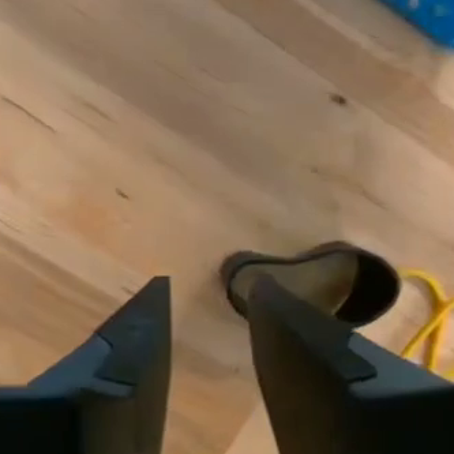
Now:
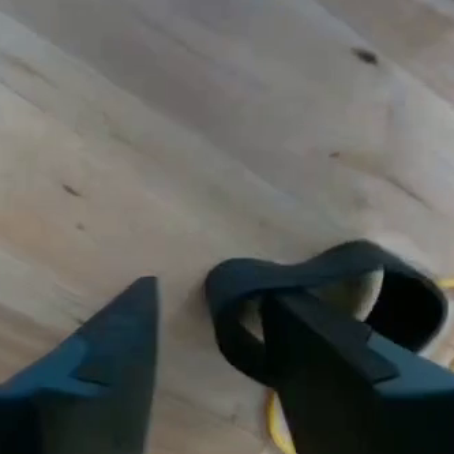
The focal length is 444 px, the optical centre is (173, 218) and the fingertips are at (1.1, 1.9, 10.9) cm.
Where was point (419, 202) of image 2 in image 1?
[382, 208]
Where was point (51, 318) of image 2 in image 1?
[112, 291]
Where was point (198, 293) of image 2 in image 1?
[217, 274]
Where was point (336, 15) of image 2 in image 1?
[313, 69]
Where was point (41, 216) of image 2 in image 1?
[104, 213]
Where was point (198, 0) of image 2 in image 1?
[212, 60]
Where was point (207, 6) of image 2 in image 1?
[219, 63]
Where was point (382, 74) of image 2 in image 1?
[351, 112]
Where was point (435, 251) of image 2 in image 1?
[397, 246]
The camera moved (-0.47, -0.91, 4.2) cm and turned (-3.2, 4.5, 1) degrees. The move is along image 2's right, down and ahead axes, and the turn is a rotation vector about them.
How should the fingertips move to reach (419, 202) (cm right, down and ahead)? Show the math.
Match in image 1: (382, 208)
Lens distortion: small
With the camera's turn undone = (382, 208) rotated by (3.2, -4.5, -1) degrees = (341, 181)
Disparity in x = 341 - 419 = -78 px
Pixels from centre = 341 - 173 = 168 px
Depth = (focal length * move right - pixels from centre * move ahead) / disparity = (444 * (-0.47) - 168 * 4.2) / (-78) = (-208.68 - 705.6) / (-78) = -914.28 / (-78) = 11.7 cm
Right of the camera = (x - centre x) * depth / focal length = (419 - 173) * 11.7 / 444 = 6.5 cm
Down from the camera = (y - centre y) * depth / focal length = (202 - 218) * 11.7 / 444 = -0.4 cm
Offset = (right, down, depth) - fingertips = (6.5, -0.4, 11.7) - (1.1, 1.9, 10.9) = (5.4, -2.3, 0.8) cm
Is that point where the fingertips would close? no
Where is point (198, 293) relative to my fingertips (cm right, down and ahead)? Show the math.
Match in image 1: (217, 274)
Lens distortion: small
With the camera's turn undone = (217, 274) rotated by (3.2, -4.5, -1) degrees = (183, 248)
Disparity in y = 248 - 293 = -45 px
Pixels from centre = 248 - 218 = 30 px
Depth = (focal length * move down - pixels from centre * move ahead) / disparity = (444 * (-0.91) - 30 * 4.2) / (-45) = (-404.04 - 126) / (-45) = -530.04 / (-45) = 11.8 cm
Right of the camera = (x - centre x) * depth / focal length = (198 - 173) * 11.8 / 444 = 0.7 cm
Down from the camera = (y - centre y) * depth / focal length = (293 - 218) * 11.8 / 444 = 2.0 cm
Offset = (right, down, depth) - fingertips = (0.7, 2.0, 11.8) - (1.1, 1.9, 10.9) = (-0.4, 0.1, 0.9) cm
Is that point where the fingertips would close? maybe
